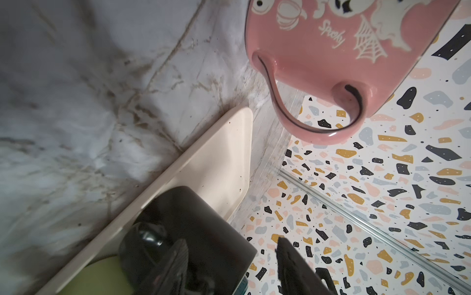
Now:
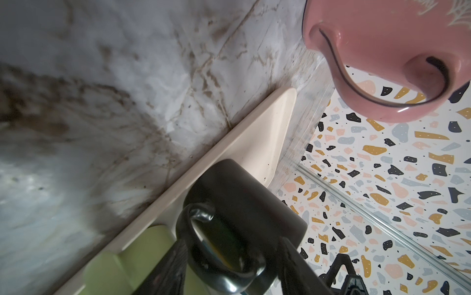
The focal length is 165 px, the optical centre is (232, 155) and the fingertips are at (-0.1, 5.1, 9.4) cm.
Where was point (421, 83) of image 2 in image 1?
[344, 106]
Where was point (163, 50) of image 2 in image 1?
[70, 95]
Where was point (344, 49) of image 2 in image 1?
[283, 73]
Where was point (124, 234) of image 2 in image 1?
[59, 276]
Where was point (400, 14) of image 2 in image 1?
[319, 46]
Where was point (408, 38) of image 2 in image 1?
[329, 67]
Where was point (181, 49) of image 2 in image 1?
[95, 91]
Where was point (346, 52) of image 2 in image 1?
[285, 76]
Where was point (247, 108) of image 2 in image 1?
[198, 130]
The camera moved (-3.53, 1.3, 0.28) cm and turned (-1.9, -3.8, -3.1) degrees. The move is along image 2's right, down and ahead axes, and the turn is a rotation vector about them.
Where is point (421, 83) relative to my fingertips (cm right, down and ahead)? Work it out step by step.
Same point in image 1: (344, 106)
Lens distortion: small
Corrected for the turn = (344, 106) rotated by (1.9, 3.8, 3.1) degrees = (365, 104)
Parallax in x = 365 - 421 = -56 px
Pixels from centre = 365 - 232 = 133 px
Depth = (focal length × move right - pixels from centre × move ahead) / parallax = (165 × (-3.53) - 133 × 0.28) / (-56) = (-582.45 - 37.24) / (-56) = -619.69 / (-56) = 11.1 cm
Right of the camera ≈ 12.7 cm
Down from the camera ≈ -4.5 cm
Offset = (right, down, depth) - fingertips = (12.7, -4.5, 11.1) - (-0.1, 5.1, 9.4) = (12.8, -9.6, 1.7) cm
If I closed now, would that point be between the fingertips? no
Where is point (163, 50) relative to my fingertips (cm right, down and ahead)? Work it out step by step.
Same point in image 1: (70, 95)
Lens distortion: small
Corrected for the turn = (70, 95) rotated by (1.9, 3.8, 3.1) degrees = (92, 84)
Parallax in x = 92 - 163 = -71 px
Pixels from centre = 92 - 232 = -140 px
Depth = (focal length × move right - pixels from centre × move ahead) / parallax = (165 × (-3.53) - (-140) × 0.28) / (-71) = (-582.45 - (-39.2)) / (-71) = -543.25 / (-71) = 7.7 cm
Right of the camera ≈ -3.2 cm
Down from the camera ≈ -4.5 cm
Offset = (right, down, depth) - fingertips = (-3.2, -4.5, 7.7) - (-0.1, 5.1, 9.4) = (-3.1, -9.6, -1.7) cm
If I closed now, would that point be between the fingertips? no
